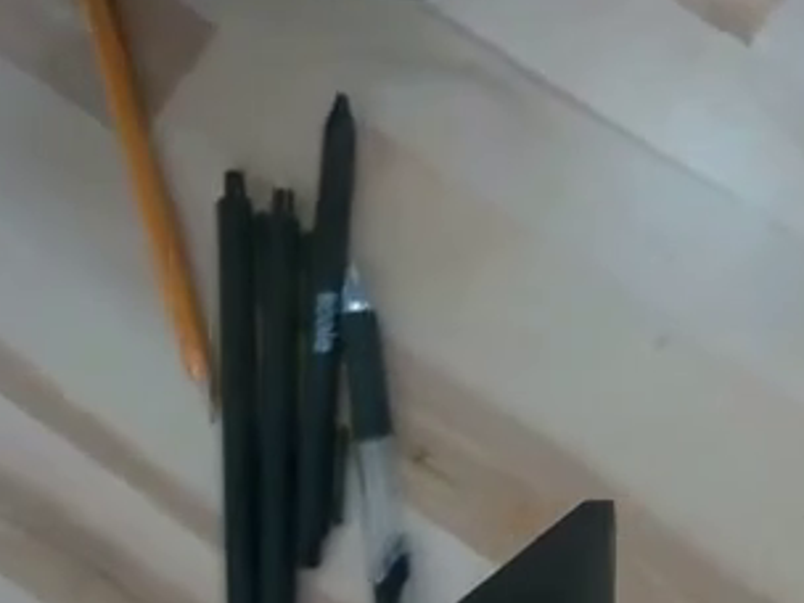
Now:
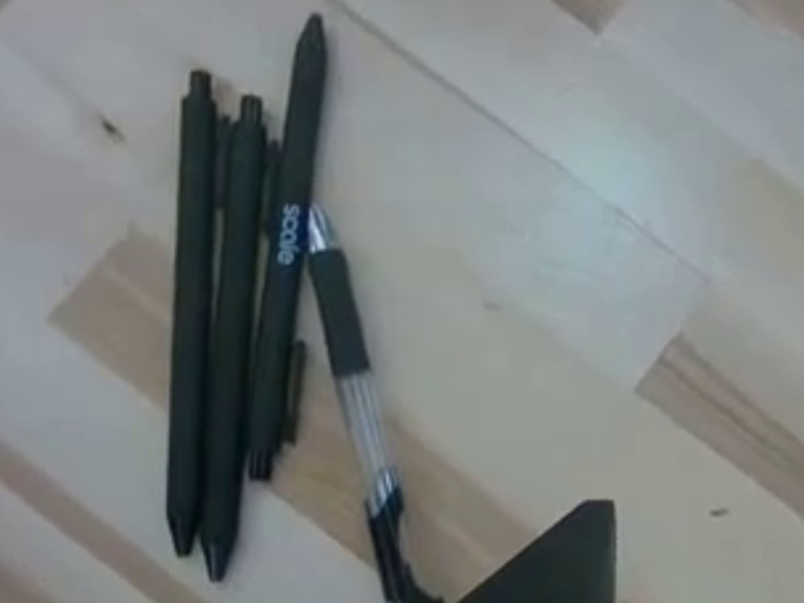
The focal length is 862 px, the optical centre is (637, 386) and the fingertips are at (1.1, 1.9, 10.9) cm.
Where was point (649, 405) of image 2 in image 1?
out of view
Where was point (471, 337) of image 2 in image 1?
[642, 373]
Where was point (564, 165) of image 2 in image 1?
[725, 187]
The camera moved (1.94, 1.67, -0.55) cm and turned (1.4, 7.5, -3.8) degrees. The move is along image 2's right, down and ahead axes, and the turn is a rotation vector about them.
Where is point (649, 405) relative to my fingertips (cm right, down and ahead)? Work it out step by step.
Match in image 1: out of view, so can't triangulate
Depth ≈ 27.2 cm
Right of the camera = (x - centre x) · depth / focal length = (649 - 637) · 27.2 / 862 = 0.4 cm
Down from the camera = (y - centre y) · depth / focal length = (405 - 386) · 27.2 / 862 = 0.6 cm
Offset = (right, down, depth) - fingertips = (0.4, 0.6, 27.2) - (1.1, 1.9, 10.9) = (-0.7, -1.3, 16.3) cm
Would closing now pinch that exact spot? no
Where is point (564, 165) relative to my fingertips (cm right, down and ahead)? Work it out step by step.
Match in image 1: (725, 187)
Lens distortion: small
With the camera's turn undone = (725, 187) rotated by (-1.4, -7.5, 3.8) degrees = (624, 213)
Shift in x = 624 - 564 = 60 px
Pixels from centre = 624 - 637 = -13 px
Depth = (focal length · move right - pixels from centre · move ahead) / shift = (862 · 1.94 - (-13) · (-0.55)) / 60 = (1672.28 - 7.15) / 60 = 1665.13 / 60 = 27.8 cm
Right of the camera = (x - centre x) · depth / focal length = (564 - 637) · 27.8 / 862 = -2.4 cm
Down from the camera = (y - centre y) · depth / focal length = (165 - 386) · 27.8 / 862 = -7.1 cm
Offset = (right, down, depth) - fingertips = (-2.4, -7.1, 27.8) - (1.1, 1.9, 10.9) = (-3.5, -9.0, 16.9) cm
Would closing now pinch that exact spot? no
